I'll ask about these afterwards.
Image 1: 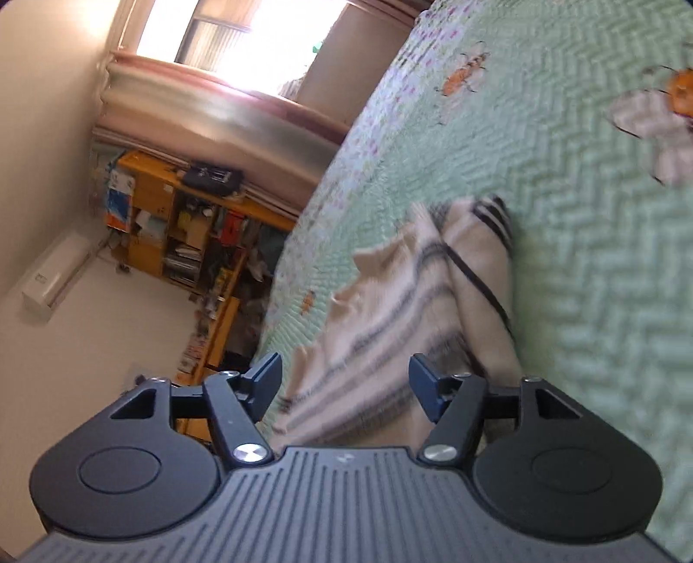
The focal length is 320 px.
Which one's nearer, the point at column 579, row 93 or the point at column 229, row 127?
point at column 579, row 93
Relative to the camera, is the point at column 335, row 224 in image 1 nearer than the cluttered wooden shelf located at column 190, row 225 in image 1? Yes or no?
yes
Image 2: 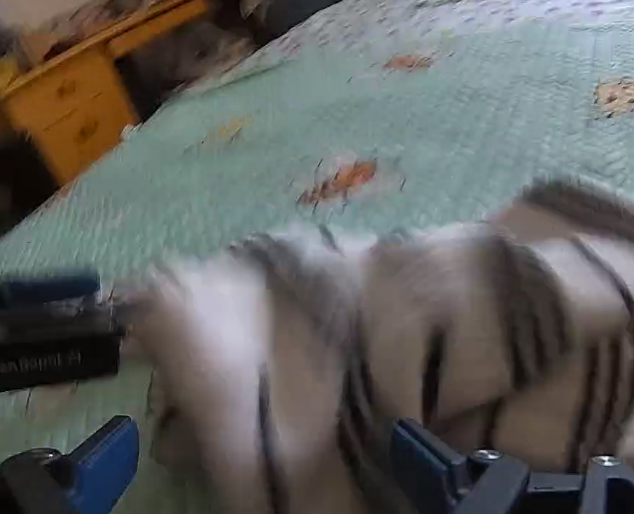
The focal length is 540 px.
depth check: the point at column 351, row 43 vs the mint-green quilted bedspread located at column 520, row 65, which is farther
point at column 351, row 43
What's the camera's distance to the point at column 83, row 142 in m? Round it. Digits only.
1.6
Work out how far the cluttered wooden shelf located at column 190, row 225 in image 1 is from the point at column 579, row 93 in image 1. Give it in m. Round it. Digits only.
2.5
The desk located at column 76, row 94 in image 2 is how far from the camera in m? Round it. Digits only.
1.6
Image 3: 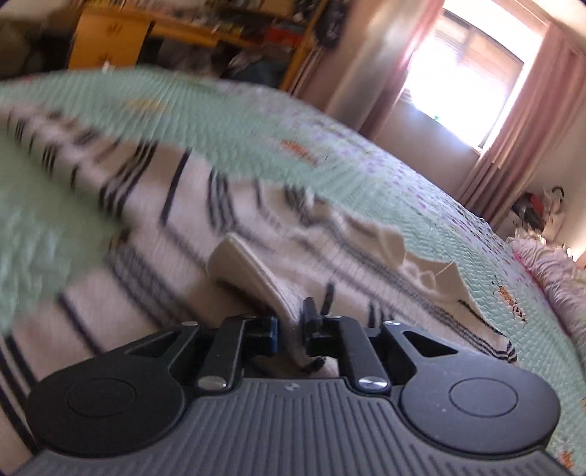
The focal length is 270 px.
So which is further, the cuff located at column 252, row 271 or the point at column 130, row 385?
cuff located at column 252, row 271
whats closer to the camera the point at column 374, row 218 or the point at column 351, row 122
point at column 374, row 218
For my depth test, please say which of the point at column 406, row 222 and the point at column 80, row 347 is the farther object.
point at column 406, row 222
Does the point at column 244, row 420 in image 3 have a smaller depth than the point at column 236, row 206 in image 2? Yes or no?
yes
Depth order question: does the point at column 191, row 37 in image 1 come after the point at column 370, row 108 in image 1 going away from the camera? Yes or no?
yes
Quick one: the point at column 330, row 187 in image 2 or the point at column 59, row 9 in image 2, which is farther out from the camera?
point at column 59, row 9 in image 2
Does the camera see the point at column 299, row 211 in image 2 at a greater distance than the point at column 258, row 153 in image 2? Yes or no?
no
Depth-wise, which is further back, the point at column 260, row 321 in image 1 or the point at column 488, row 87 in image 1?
point at column 260, row 321 in image 1
